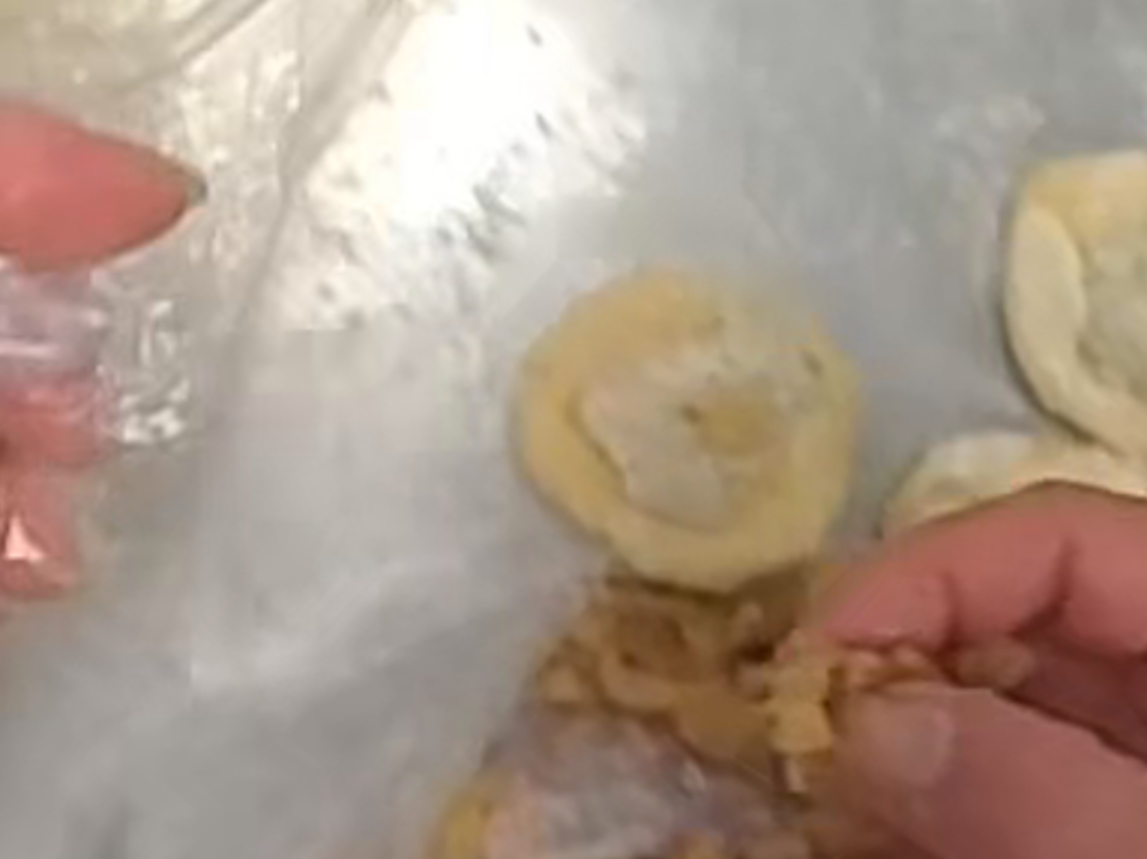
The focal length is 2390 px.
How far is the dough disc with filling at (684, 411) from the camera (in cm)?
43.3
